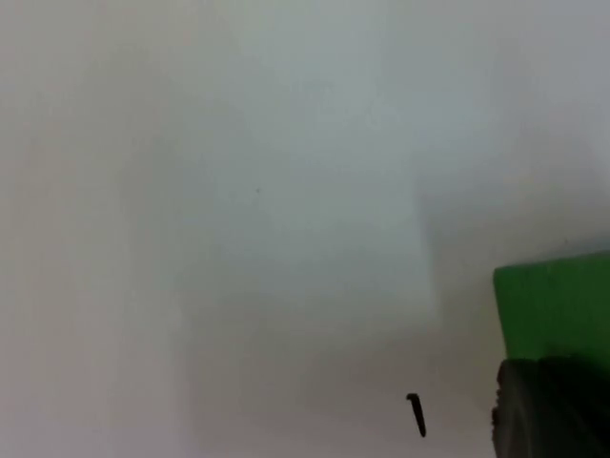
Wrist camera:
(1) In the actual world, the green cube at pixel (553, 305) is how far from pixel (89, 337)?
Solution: 10.0 cm.
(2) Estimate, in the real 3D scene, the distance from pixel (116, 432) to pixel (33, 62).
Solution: 8.8 cm.
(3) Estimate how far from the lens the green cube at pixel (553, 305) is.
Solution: 11.9 cm.
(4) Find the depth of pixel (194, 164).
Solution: 14.3 cm.
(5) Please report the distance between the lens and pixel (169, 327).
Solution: 13.6 cm.
